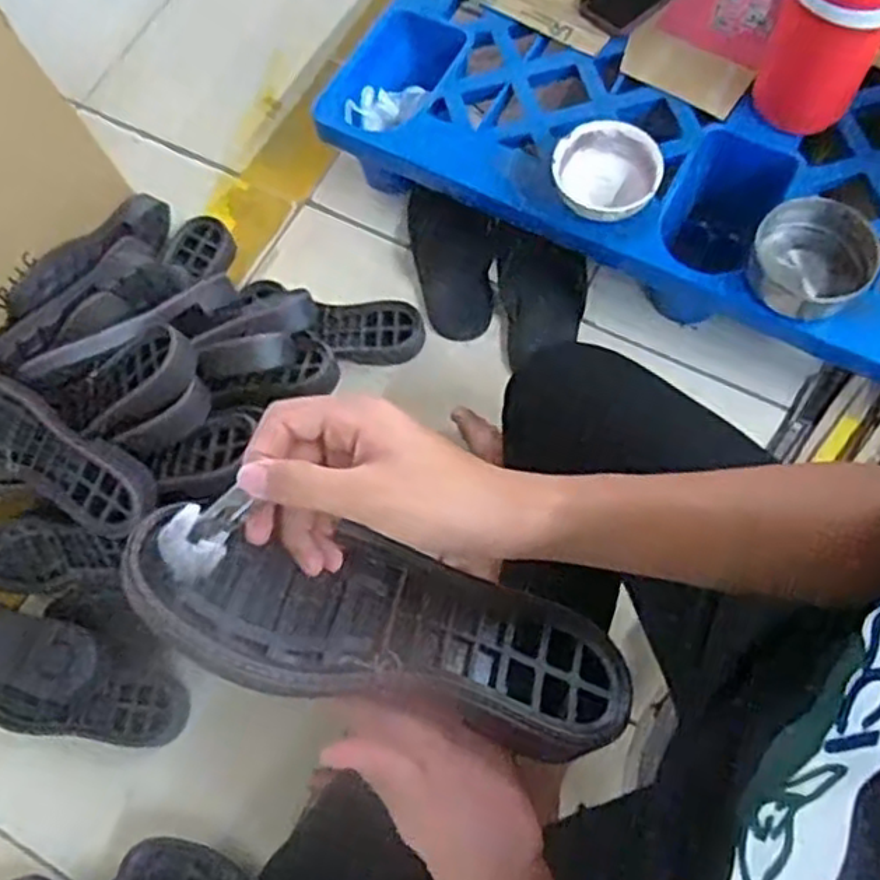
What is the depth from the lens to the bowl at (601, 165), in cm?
91.7
